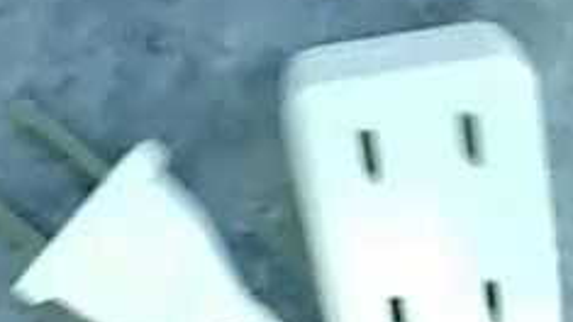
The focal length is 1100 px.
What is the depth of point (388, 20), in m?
0.145
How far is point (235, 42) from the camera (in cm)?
14.3
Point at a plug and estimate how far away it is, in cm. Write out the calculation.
Pixel: (413, 128)
Edge pixels: (314, 258), (552, 220)
Size in the image = sqrt((552 - 314)**2 + (258 - 220)**2) = 241 px
Real size ~ 3.0 cm
Distance = focal length * real size / size in the image = 1100 * 3.0 / 241 = 13.7 cm
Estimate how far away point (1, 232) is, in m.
0.147
